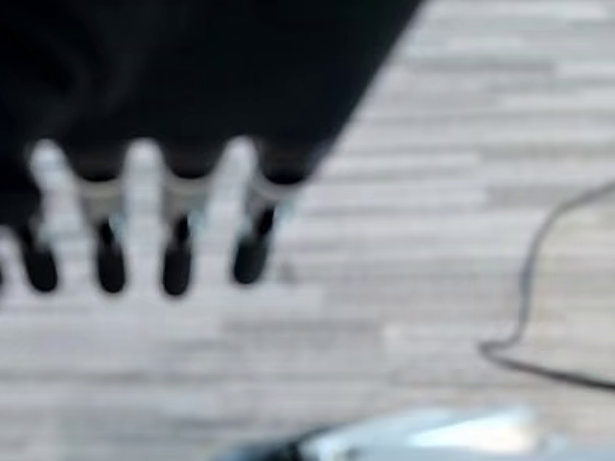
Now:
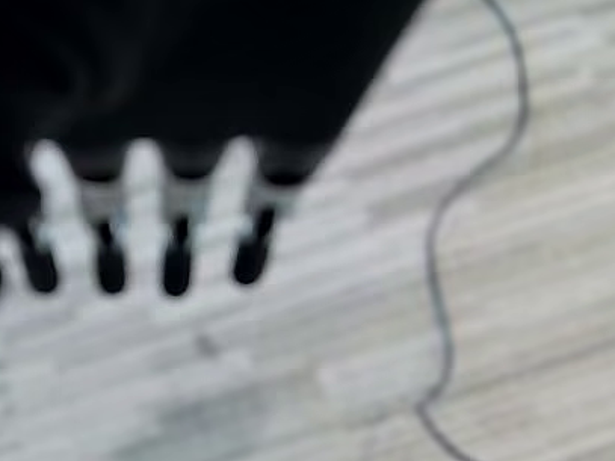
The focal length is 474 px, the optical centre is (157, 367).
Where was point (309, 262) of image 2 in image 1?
[412, 224]
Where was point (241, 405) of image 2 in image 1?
[301, 335]
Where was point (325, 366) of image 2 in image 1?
[393, 324]
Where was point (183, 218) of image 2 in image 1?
on the gripper
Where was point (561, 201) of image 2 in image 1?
out of view
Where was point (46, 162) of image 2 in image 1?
hidden
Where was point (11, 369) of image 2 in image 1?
hidden
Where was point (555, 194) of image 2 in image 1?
out of view
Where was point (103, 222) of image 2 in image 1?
on the gripper
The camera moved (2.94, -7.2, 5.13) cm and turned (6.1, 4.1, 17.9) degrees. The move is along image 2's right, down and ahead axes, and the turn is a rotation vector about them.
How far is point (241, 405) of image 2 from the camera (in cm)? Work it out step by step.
Match in image 1: (301, 335)
Lens distortion: small
Corrected for the turn = (301, 335) rotated by (-6.1, -4.1, -17.9) degrees = (256, 348)
Disparity in y = 348 - 405 = -57 px
Pixels from centre = 348 - 367 = -19 px
Depth = (focal length * move down - pixels from centre * move ahead) / disparity = (474 * (-7.2) - (-19) * 5.13) / (-57) = (-3412.8 - (-97.47)) / (-57) = -3315.33 / (-57) = 58.2 cm
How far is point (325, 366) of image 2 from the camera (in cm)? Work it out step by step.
Match in image 1: (393, 324)
Lens distortion: small
Corrected for the turn = (393, 324) rotated by (-6.1, -4.1, -17.9) degrees = (334, 312)
Disparity in y = 312 - 366 = -54 px
Pixels from centre = 312 - 367 = -55 px
Depth = (focal length * move down - pixels from centre * move ahead) / disparity = (474 * (-7.2) - (-55) * 5.13) / (-54) = (-3412.8 - (-282.15)) / (-54) = -3130.65 / (-54) = 58.0 cm
